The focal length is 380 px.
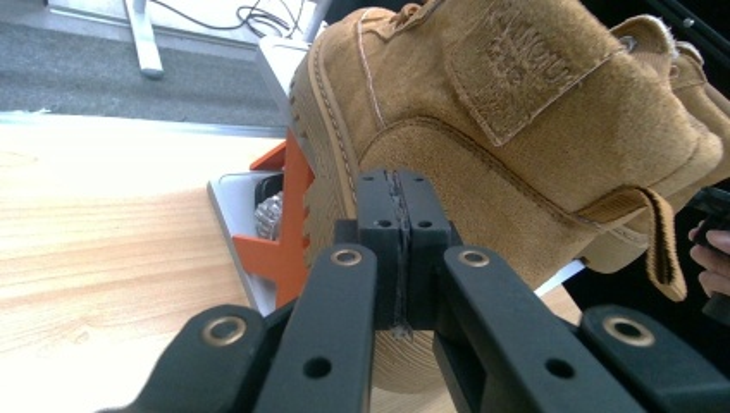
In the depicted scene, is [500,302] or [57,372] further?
[57,372]

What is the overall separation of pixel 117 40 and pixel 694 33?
1.77m

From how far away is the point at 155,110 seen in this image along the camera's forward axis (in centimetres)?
120.8

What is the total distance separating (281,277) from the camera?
0.29 metres

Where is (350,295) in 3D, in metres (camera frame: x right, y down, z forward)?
(-0.003, 0.015, 0.065)

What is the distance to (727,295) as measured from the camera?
1.088ft

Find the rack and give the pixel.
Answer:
(279, 233)

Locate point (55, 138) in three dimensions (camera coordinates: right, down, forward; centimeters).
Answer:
(-27.9, -6.2, 33.4)

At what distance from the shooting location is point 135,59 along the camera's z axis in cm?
129.5

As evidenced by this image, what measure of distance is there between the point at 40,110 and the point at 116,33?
1.553ft

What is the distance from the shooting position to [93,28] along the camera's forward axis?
1.28m

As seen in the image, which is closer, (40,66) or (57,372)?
(57,372)

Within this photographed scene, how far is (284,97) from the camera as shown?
0.831 ft

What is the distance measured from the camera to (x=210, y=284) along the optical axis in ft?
1.07

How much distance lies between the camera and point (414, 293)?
0.288 feet

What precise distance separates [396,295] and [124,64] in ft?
4.97

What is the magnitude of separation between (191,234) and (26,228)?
116mm

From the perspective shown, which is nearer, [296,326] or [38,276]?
[296,326]
